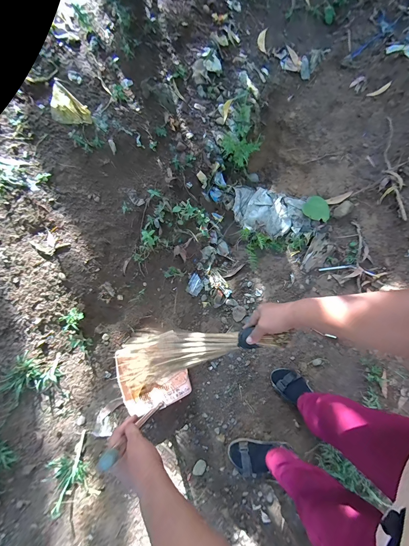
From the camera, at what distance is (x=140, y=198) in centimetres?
108.2

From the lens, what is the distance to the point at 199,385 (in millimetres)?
1044

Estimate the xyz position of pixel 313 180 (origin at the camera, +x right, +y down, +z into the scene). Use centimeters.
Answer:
(54.0, -45.7, 126.1)

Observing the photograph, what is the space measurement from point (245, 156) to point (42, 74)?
894 mm

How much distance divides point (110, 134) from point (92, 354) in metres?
0.907

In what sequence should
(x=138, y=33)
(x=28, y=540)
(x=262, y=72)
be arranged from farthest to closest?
1. (x=262, y=72)
2. (x=138, y=33)
3. (x=28, y=540)

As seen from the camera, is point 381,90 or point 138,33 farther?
point 381,90

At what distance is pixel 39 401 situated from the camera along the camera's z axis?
986 millimetres

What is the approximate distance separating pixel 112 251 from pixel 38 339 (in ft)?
1.465

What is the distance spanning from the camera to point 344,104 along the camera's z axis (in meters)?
1.317

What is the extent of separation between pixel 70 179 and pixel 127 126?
328mm

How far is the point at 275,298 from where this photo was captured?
1159mm

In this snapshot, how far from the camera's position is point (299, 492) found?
72.4 centimetres

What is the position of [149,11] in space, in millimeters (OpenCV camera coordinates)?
(-254, -1203, 1171)

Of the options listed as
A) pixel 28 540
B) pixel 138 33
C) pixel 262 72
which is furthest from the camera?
pixel 262 72

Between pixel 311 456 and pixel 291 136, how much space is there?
4.783ft

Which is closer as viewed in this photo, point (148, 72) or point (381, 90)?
point (148, 72)

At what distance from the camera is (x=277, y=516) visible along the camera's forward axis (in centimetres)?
94.1

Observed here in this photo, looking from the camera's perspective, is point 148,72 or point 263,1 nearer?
point 148,72

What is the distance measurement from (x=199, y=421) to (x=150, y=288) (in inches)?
22.71

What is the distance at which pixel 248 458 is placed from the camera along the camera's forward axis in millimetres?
936

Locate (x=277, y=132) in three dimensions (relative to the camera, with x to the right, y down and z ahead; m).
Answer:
(0.384, -0.743, 1.348)

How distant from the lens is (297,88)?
133.4 centimetres
